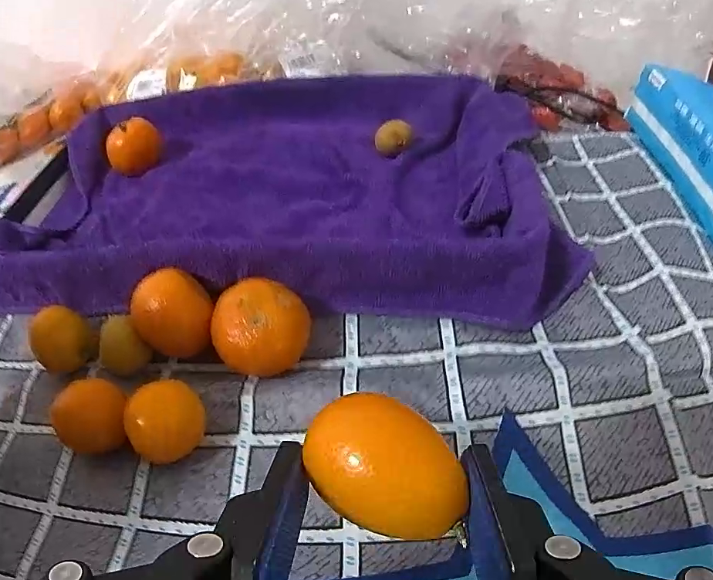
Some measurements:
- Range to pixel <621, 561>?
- 12.5 cm
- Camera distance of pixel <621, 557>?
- 12.6 cm
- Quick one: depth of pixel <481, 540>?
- 8.1 cm
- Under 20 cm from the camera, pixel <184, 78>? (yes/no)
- no
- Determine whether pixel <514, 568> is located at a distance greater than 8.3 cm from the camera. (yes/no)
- no
